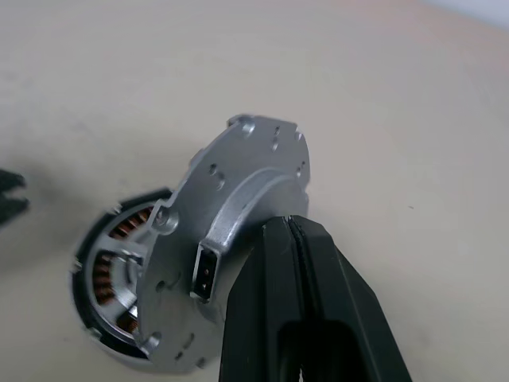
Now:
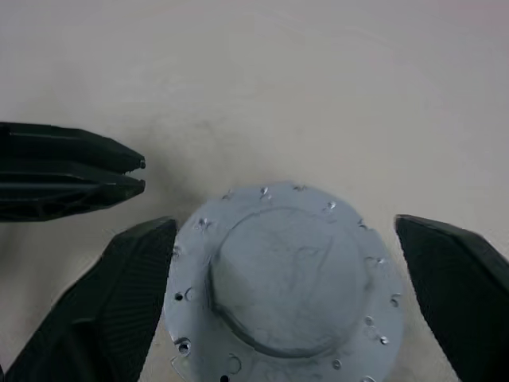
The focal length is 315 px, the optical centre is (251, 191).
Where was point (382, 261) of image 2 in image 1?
moved
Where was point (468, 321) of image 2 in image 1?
on the gripper
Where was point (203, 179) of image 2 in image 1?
[99, 176]
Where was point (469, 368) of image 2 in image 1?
on the gripper
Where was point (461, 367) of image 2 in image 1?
on the gripper
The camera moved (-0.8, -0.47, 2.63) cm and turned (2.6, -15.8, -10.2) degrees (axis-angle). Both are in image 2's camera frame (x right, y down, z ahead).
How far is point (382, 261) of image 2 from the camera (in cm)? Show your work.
In image 1: it moved, so can't triangulate
Depth by eye ≈ 12.2 cm
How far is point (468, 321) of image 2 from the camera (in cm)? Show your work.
In image 1: it moves with the camera, so can't triangulate
Depth by eye ≈ 6.8 cm
